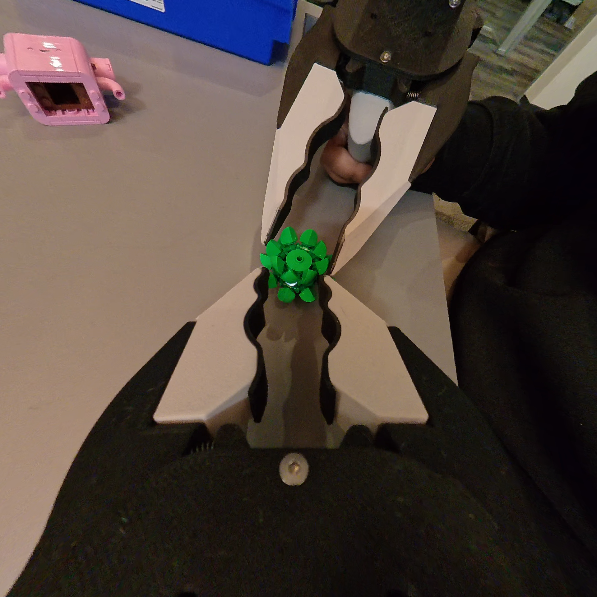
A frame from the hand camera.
Between pixel (414, 240) and pixel (194, 277), the lens is nearest to pixel (194, 277).
The range from the camera to pixel (512, 17) is 307.9cm.
Between pixel (438, 308) and pixel (354, 144), the greater distance from the camera belongs to pixel (438, 308).
The camera's distance to pixel (590, 588) comes out to 14.3cm.
